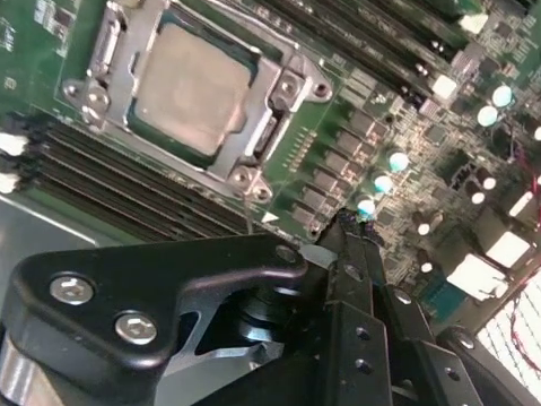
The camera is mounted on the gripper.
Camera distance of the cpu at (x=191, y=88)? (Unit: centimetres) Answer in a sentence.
The cpu at (x=191, y=88) sits 18.6 cm from the camera.
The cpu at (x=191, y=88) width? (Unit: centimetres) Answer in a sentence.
The width across the cpu at (x=191, y=88) works out to 4.3 cm.
